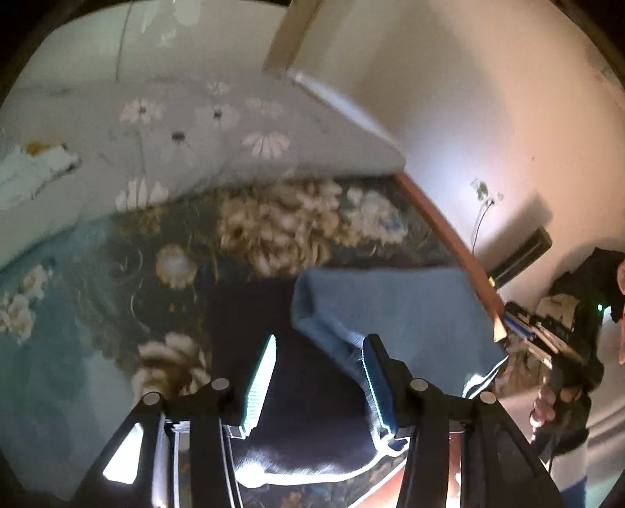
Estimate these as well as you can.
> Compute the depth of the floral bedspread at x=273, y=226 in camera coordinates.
0.470 meters
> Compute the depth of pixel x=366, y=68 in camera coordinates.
1.778 meters
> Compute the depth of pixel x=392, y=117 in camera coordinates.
1.817 meters
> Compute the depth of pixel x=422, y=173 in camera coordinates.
1.807 meters
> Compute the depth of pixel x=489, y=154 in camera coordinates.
1.277 meters
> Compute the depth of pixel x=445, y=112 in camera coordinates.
1.417 meters
